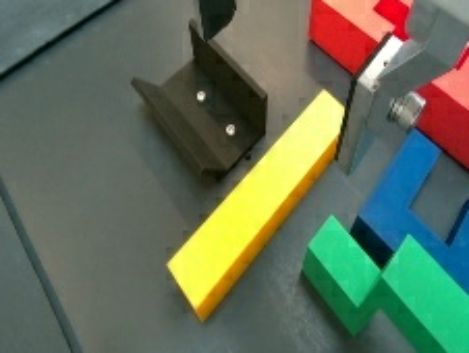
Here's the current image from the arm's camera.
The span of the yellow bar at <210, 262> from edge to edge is 2 inches.
